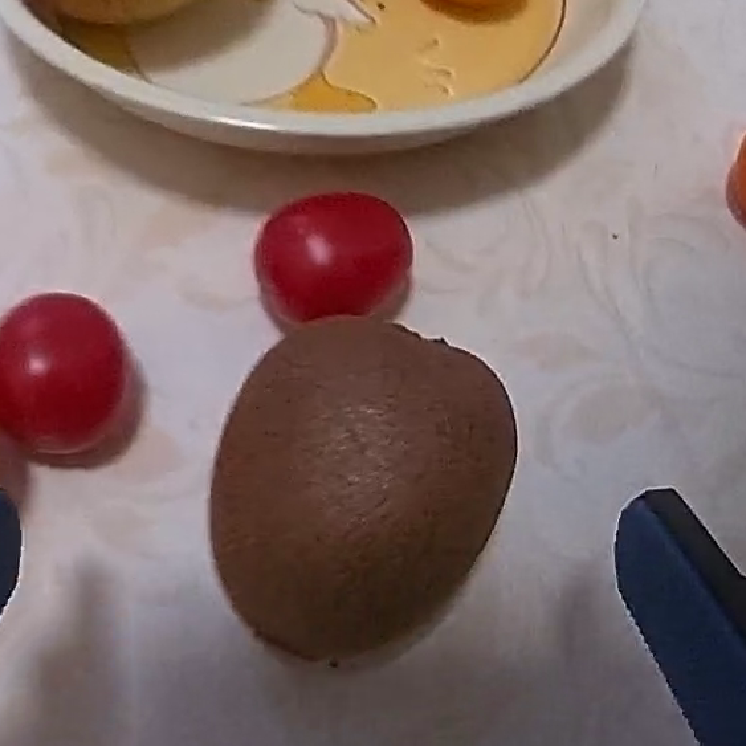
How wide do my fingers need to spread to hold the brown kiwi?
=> 5.0 cm
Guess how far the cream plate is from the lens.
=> 21.6 cm
